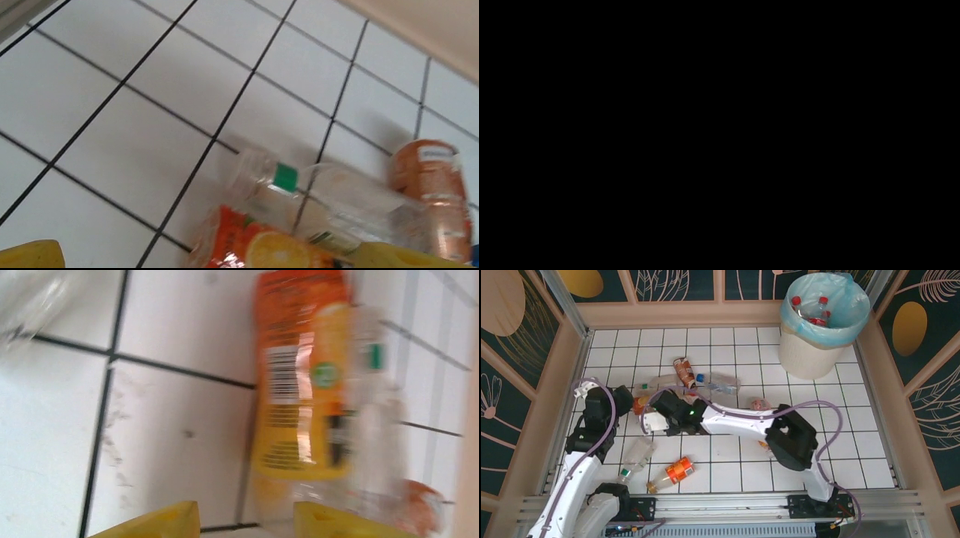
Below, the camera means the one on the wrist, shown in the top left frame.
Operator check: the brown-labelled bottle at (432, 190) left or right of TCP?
Right
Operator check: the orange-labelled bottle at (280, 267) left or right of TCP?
Right
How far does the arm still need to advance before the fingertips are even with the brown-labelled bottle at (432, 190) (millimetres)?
188 mm
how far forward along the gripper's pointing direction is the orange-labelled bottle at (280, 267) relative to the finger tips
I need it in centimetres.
9.9 cm
